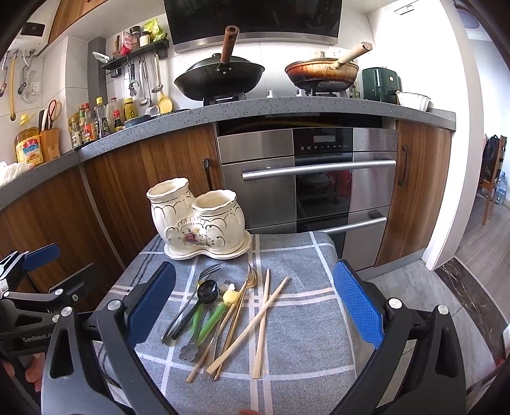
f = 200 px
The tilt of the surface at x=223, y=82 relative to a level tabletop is 41°.
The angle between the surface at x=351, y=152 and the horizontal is 89°.
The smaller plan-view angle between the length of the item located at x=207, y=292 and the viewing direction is 37°.
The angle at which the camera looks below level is 27°.
